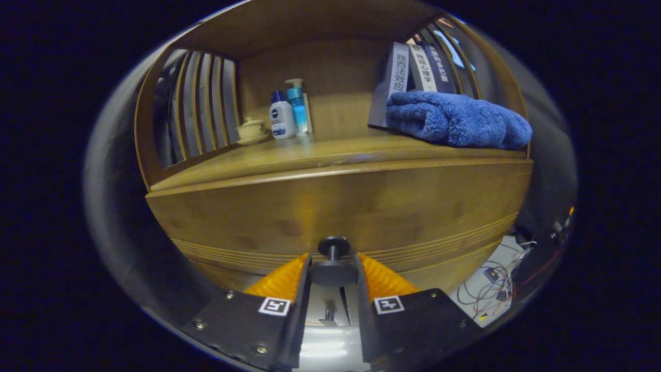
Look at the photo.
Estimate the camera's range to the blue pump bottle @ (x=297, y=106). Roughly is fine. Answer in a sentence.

By my estimate, the blue pump bottle @ (x=297, y=106) is 34 centimetres from the camera.

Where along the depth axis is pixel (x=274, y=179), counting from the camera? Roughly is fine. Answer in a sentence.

Pixel (x=274, y=179) sits 11 centimetres from the camera.

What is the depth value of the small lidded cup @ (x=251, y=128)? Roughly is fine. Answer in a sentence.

From the lens, the small lidded cup @ (x=251, y=128) is about 34 centimetres away.

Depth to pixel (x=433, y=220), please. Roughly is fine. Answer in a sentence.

The camera is separated from pixel (x=433, y=220) by 12 centimetres.

